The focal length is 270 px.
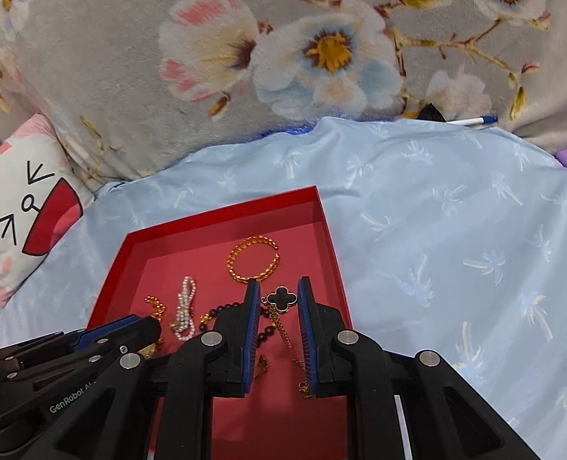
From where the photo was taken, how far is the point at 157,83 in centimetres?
35.6

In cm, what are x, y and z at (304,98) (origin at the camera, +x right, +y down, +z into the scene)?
(3.2, -20.4, 37.9)

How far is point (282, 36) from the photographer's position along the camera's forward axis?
296 millimetres

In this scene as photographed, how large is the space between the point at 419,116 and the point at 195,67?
36.9 centimetres

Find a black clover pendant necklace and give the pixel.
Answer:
[282, 299]

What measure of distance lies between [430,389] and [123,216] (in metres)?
0.479

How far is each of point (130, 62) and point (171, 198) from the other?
0.244 m

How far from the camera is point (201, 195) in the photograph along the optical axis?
378 millimetres

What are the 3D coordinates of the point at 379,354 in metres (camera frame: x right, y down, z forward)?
(0.028, 0.037, 0.070)

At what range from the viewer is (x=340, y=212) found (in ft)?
0.966

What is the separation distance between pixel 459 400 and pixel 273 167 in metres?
0.339

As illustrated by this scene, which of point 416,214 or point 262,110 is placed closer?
point 416,214

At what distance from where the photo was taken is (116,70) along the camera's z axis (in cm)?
32.7

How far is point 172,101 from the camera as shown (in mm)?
388

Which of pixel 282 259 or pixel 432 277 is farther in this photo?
pixel 282 259

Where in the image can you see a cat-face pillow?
(25, 208)

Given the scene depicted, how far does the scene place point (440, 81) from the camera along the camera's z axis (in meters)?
0.313

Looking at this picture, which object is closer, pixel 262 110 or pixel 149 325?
pixel 149 325

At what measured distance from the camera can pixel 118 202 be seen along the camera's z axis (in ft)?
1.444

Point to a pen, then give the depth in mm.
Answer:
(471, 120), 336 mm
